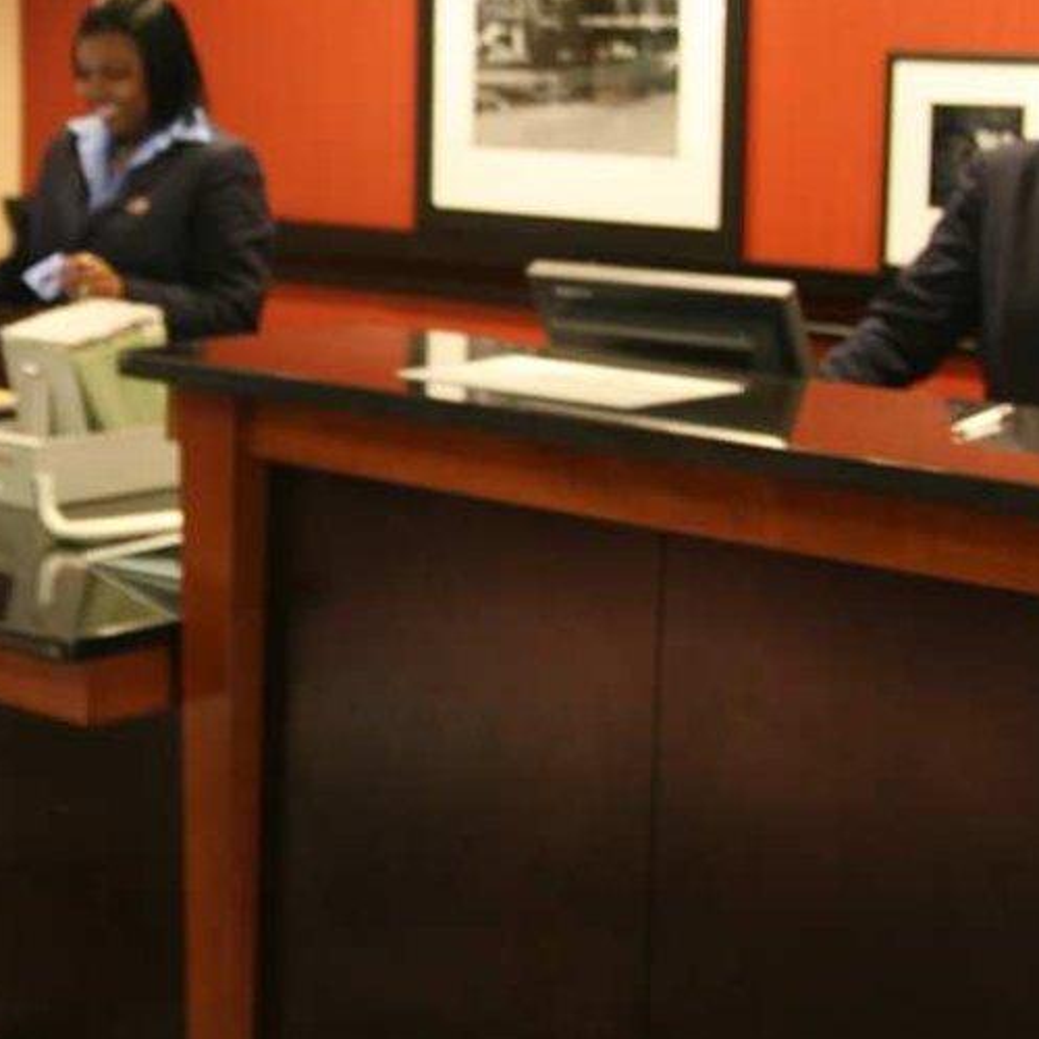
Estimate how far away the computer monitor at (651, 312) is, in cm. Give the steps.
Endpoints: (534, 308), (806, 331)
True size ≈ 31.3 cm
Size in the image = √((806 - 534)² + (331 - 308)²) = 273 px
Focal length ≈ 2860 px
Depth = focal length × true size / size in the image = 2860 × 31.3 / 273 = 327.9 cm
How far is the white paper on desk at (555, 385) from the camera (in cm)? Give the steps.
Endpoints: (424, 366), (734, 396)
True size ≈ 33.3 cm
Size in the image = √((734 - 424)² + (396 - 366)²) = 311 px
Depth = focal length × true size / size in the image = 2860 × 33.3 / 311 = 306.2 cm
